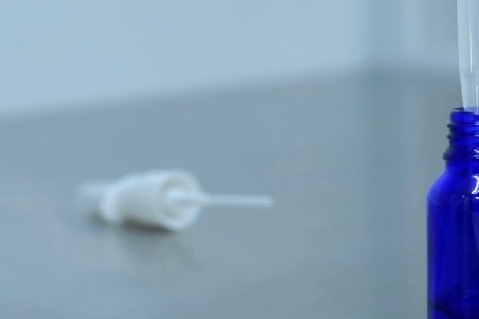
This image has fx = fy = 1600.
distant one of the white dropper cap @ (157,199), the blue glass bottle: The white dropper cap.
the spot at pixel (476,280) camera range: 36.7 centimeters.
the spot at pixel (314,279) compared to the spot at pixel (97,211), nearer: The spot at pixel (314,279).
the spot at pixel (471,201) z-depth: 36.7 centimeters.
